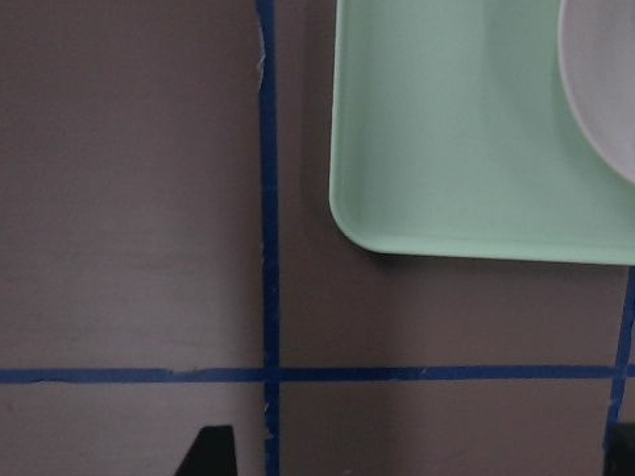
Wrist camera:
To get the tool pointing straight at the plate @ x=610, y=16, which way do I go and by how much? A rough figure will do. 119 mm right / 152 mm up
How far past the fingertips, in the pointing direction, is the tray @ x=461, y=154? A rough figure will do. 232 mm
How far laterally do the gripper fingers have to travel to be aligned with the tray? A rough figure will do. 36 mm right
